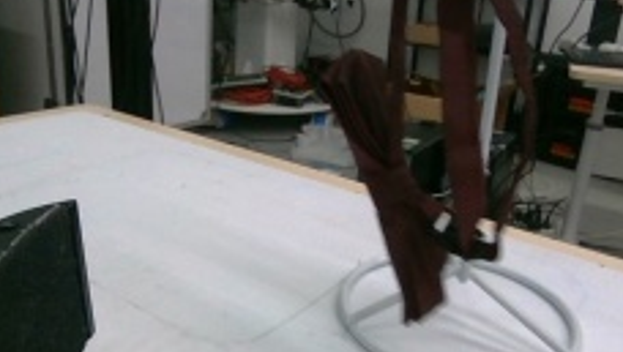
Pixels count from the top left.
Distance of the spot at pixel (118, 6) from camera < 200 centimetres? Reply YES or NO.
YES
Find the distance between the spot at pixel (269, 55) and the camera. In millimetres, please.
The camera is 3251 millimetres from the spot at pixel (269, 55).
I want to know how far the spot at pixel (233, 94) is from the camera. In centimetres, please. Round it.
It's roughly 316 centimetres from the lens.
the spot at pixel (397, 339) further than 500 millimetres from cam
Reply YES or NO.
NO
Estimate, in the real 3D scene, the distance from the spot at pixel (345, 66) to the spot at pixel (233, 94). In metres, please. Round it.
Roughly 2.97 metres in a straight line.
